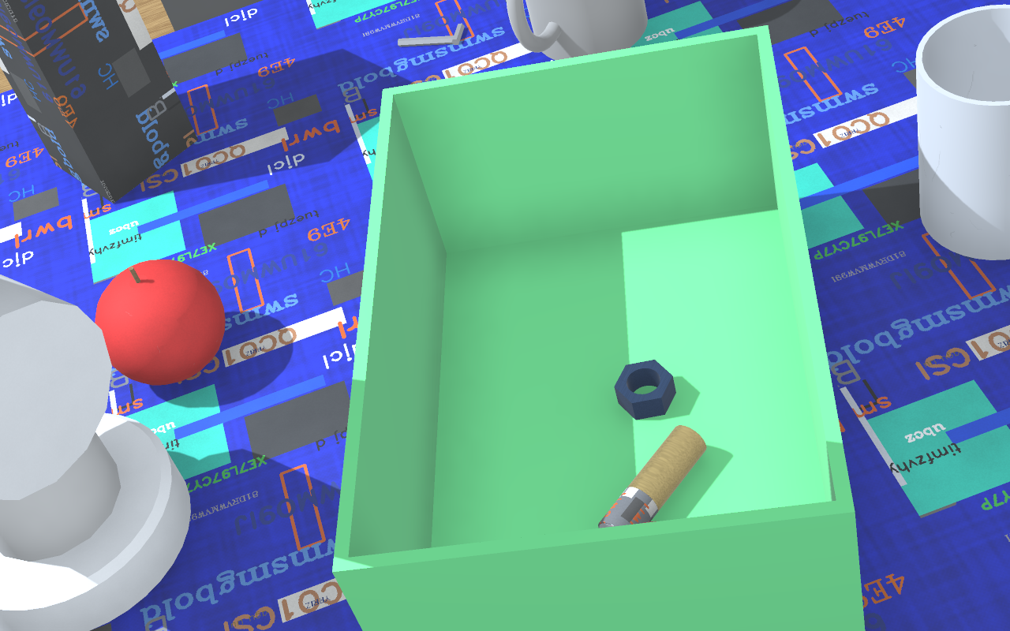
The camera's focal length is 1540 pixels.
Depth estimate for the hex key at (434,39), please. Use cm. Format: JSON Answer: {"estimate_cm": 102.5}
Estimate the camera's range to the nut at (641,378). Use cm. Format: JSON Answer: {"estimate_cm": 77.9}
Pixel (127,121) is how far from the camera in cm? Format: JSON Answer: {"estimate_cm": 96.5}
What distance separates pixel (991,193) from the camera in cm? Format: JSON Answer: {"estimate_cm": 76.2}
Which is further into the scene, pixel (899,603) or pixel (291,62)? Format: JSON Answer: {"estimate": "pixel (291,62)"}
